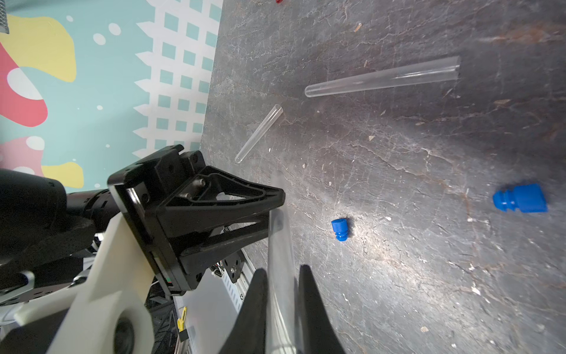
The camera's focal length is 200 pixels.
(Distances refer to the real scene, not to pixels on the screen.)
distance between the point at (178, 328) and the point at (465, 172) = 0.972 metres
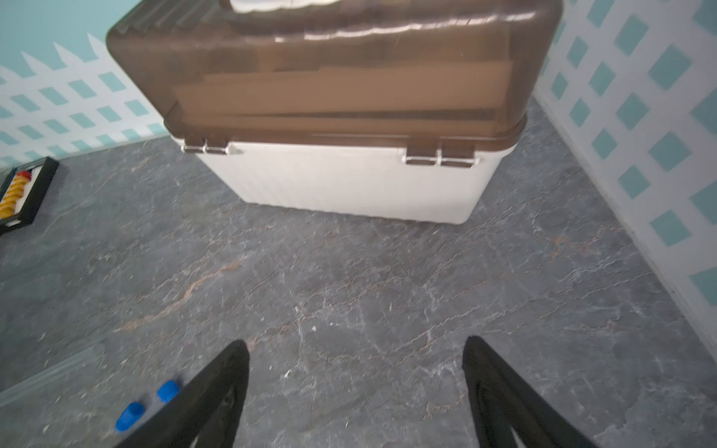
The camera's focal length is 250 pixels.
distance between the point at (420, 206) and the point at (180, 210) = 0.367 metres
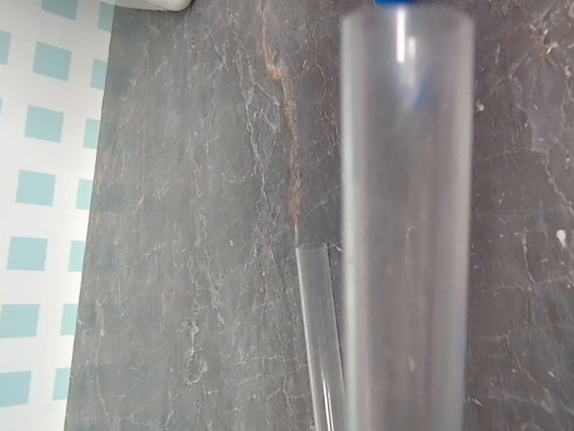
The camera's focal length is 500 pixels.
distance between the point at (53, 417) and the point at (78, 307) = 0.118 metres
